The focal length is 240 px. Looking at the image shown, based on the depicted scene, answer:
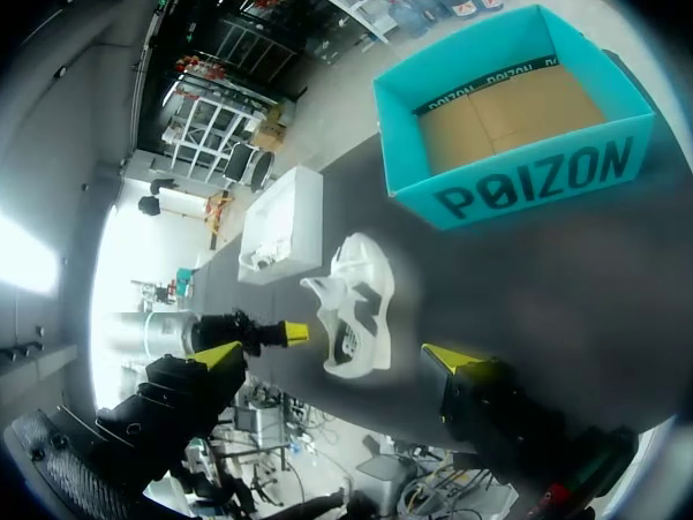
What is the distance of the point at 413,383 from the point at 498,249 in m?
0.273

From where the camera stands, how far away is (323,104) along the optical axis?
8.130 feet

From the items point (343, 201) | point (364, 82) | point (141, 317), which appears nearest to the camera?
point (141, 317)

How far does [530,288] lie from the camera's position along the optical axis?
0.918ft

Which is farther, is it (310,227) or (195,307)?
(195,307)

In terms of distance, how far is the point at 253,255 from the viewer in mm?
828

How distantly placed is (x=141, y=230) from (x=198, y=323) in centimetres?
485.8

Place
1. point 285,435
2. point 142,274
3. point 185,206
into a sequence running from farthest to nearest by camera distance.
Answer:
point 185,206, point 142,274, point 285,435

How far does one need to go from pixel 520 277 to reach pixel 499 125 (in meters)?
0.275

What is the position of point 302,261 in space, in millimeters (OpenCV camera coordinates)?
(-111, 3, 613)

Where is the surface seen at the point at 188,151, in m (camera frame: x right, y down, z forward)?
(-3.157, -2.203, 3.808)

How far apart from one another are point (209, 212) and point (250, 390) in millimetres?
3749

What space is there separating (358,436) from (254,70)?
601.6 cm

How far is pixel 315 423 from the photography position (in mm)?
1601

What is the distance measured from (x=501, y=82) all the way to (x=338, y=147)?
191.8 cm

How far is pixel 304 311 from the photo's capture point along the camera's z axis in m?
0.665

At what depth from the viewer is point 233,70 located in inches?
95.97

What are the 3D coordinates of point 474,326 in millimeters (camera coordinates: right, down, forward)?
(203, 105, 337)

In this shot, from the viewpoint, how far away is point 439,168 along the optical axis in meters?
0.420

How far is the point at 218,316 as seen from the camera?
348mm

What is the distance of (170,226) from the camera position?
12.696 ft

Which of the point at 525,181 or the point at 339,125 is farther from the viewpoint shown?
the point at 339,125

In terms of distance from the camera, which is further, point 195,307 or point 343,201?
point 195,307
